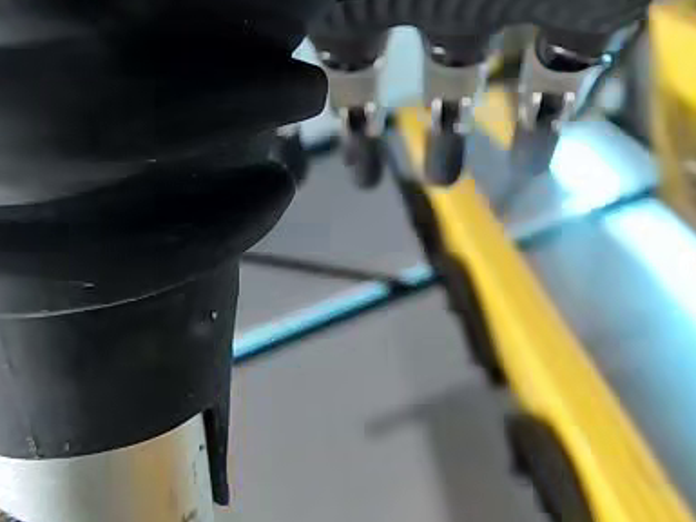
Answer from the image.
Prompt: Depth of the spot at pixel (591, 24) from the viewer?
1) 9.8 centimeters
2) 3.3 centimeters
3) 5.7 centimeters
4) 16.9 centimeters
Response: 1) 9.8 centimeters

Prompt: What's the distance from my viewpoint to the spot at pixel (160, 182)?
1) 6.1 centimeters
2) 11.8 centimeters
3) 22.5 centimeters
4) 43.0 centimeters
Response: 1) 6.1 centimeters

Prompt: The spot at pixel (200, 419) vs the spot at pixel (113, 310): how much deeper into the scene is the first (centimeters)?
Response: 2.2 centimeters.

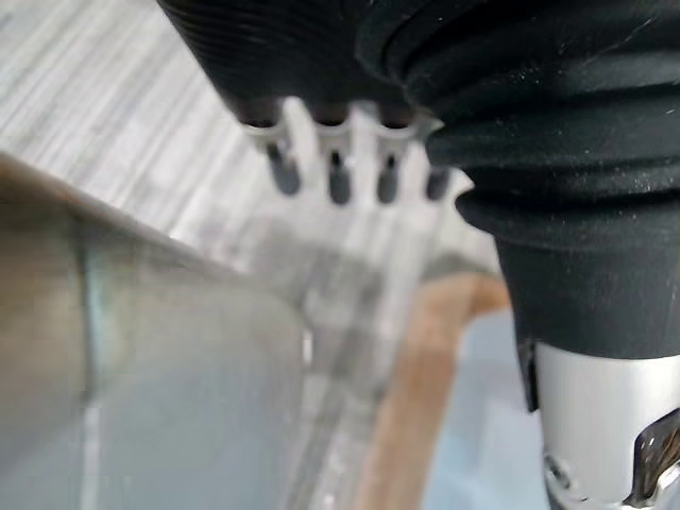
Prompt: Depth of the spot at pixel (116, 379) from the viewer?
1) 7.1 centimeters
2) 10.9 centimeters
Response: 2) 10.9 centimeters

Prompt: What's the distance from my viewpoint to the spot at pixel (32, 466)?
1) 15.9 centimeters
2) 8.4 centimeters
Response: 2) 8.4 centimeters

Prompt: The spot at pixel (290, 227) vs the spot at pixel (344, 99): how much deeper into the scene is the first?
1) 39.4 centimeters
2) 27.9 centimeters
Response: 1) 39.4 centimeters

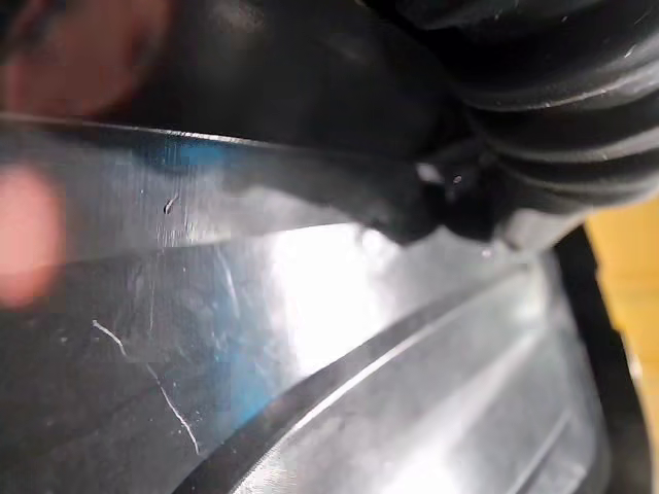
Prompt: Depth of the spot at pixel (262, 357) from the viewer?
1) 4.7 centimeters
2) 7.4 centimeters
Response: 2) 7.4 centimeters

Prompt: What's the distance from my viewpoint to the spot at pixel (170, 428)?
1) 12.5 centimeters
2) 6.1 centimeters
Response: 2) 6.1 centimeters

